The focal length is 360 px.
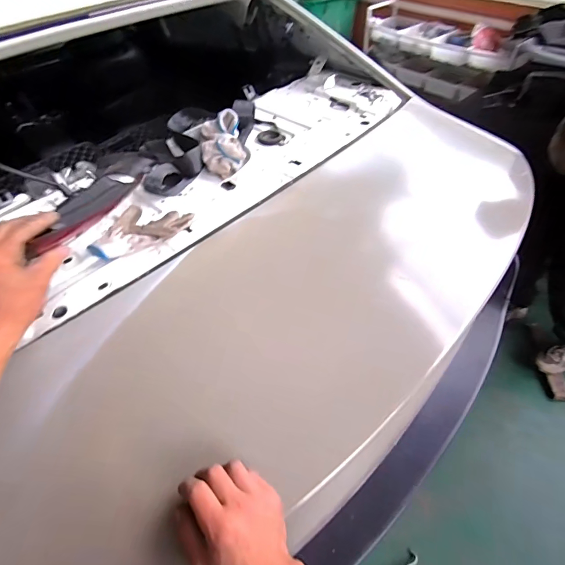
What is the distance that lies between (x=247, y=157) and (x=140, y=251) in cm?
36.1

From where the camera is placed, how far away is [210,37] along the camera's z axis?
1822 mm

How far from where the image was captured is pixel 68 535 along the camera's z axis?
47.3 centimetres

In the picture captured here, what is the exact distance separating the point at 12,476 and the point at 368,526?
0.62m

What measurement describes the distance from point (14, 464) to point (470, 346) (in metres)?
0.92

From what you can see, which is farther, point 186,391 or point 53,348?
point 186,391

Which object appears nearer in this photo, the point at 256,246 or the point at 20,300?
the point at 20,300

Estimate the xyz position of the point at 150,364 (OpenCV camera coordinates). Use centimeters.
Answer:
(-21.0, 13.1, 56.9)

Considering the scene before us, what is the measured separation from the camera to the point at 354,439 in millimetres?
521

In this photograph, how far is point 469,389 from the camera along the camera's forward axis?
2.811ft

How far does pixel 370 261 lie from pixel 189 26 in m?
1.81

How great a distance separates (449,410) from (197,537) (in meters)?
0.66

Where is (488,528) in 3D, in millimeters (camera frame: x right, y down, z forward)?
(832, 994, 1443)

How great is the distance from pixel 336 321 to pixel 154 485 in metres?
0.37

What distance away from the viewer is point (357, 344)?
55.9 cm

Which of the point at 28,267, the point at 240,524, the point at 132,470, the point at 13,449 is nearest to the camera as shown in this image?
the point at 240,524

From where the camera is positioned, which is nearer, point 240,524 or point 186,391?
point 240,524

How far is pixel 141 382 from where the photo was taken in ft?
1.84

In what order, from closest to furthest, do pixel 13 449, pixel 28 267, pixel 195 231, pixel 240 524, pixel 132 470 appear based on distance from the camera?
pixel 240 524, pixel 28 267, pixel 13 449, pixel 132 470, pixel 195 231

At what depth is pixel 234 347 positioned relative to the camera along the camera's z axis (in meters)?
0.61

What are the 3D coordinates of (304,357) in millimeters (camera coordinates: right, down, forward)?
(37, 124, 589)

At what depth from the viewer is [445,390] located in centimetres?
84.7

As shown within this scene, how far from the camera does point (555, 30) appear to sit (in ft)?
5.61
